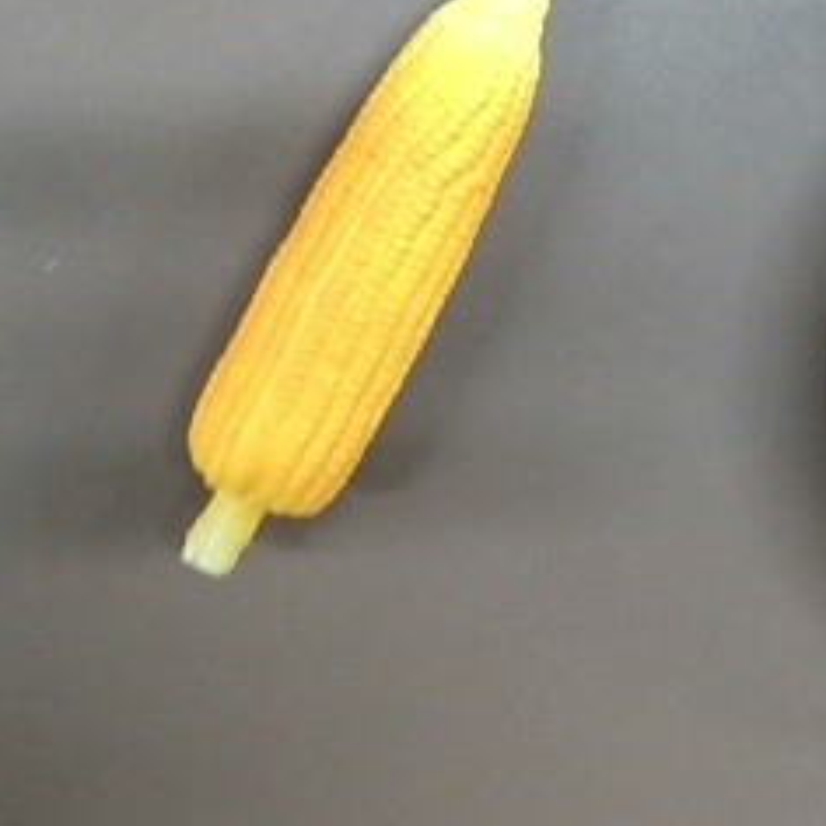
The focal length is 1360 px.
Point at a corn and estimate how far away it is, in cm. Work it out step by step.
Pixel: (355, 285)
Edges: (299, 214), (445, 290)
Span in pixels = √((445 - 299)² + (290 - 214)²) = 165 px
Real span ≈ 4.6 cm
Distance = focal length × real span / span in pixels = 1360 × 4.6 / 165 = 37.9 cm
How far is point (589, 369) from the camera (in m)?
0.425
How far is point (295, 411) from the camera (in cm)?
38.5
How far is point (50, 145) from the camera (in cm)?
40.7
